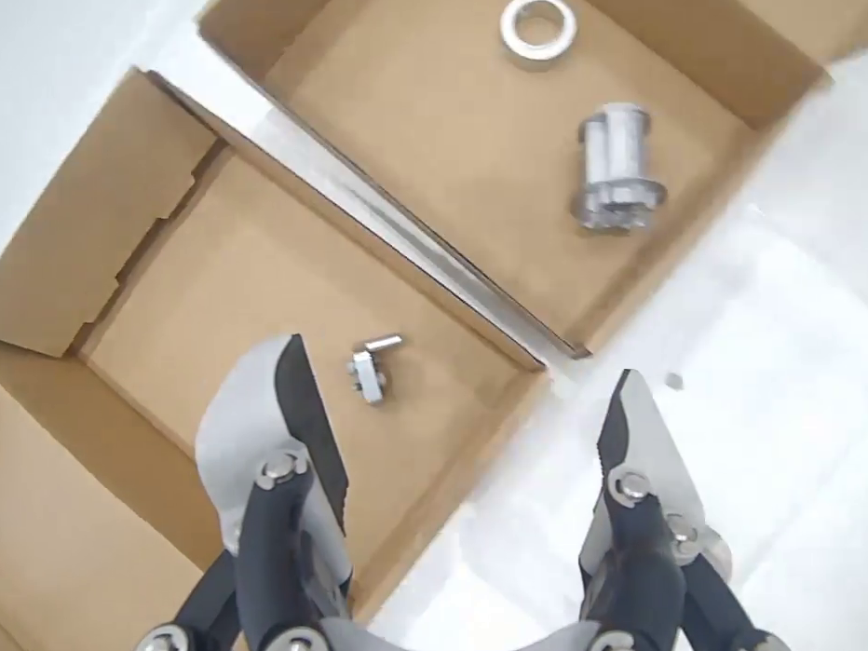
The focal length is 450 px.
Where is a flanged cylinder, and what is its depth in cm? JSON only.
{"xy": [617, 165], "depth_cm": 25.7}
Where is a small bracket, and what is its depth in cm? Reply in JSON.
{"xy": [372, 367], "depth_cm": 29.6}
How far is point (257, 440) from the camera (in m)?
0.10
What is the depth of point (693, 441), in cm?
29.5
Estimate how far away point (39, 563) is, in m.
0.29
